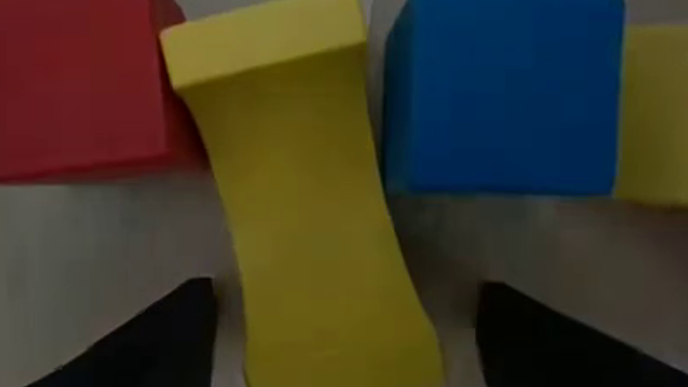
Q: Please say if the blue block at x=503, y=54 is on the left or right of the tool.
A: Right.
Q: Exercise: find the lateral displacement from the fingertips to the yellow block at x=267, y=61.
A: Left by 1.3 centimetres.
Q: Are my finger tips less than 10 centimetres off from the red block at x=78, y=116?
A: Yes.
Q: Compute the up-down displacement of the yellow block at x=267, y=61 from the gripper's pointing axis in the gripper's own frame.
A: Up by 4.8 centimetres.
